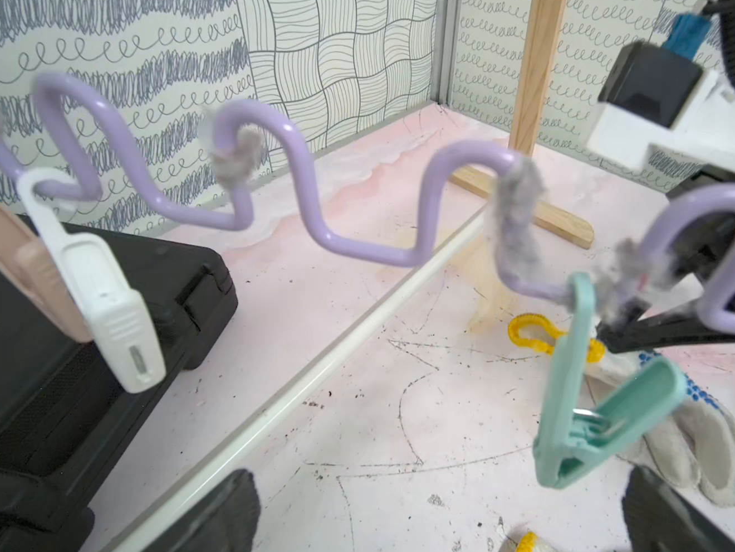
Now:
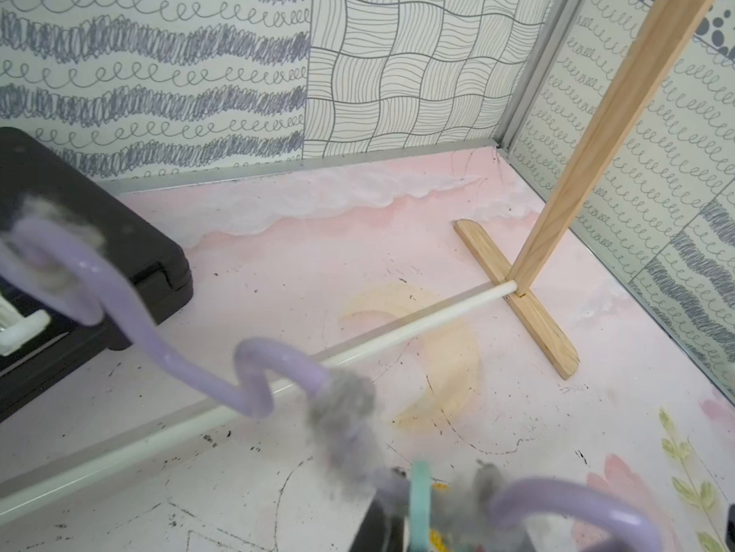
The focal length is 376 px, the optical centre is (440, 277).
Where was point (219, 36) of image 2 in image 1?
[164, 65]
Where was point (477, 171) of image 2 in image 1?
[431, 125]
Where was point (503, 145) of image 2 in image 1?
[442, 101]
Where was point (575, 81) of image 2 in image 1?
[485, 13]
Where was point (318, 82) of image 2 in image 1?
[265, 86]
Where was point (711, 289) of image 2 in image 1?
hidden
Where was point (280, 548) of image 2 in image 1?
[423, 457]
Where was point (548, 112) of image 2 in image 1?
[471, 52]
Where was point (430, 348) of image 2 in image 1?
[465, 267]
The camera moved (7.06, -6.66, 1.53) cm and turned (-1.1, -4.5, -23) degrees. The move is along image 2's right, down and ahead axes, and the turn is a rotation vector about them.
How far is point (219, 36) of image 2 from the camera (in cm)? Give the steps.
In image 1: (164, 65)
Lens distortion: small, but non-square pixels can throw off triangulation
Depth by eye: about 35.8 cm
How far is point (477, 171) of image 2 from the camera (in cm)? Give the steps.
In image 1: (431, 125)
Lens distortion: small, but non-square pixels can throw off triangulation
Depth by eye: about 60.9 cm
